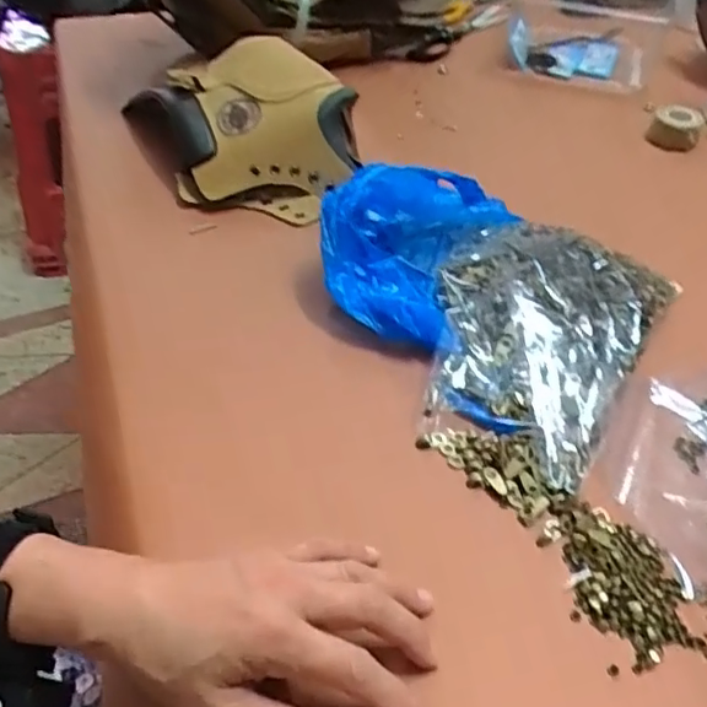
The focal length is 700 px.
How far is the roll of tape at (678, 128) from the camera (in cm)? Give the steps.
Endpoints: (647, 129), (703, 129)
Physical size ≈ 5.7 cm
Size in pixels = 703 - 647 = 56 px
Depth = focal length * physical size / size in pixels = 700 * 5.7 / 56 = 71.2 cm
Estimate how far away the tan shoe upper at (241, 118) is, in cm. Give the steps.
Endpoints: (122, 108), (353, 108)
Physical size ≈ 20.2 cm
Size in pixels = 353 - 122 = 231 px
Depth = focal length * physical size / size in pixels = 700 * 20.2 / 231 = 61.2 cm
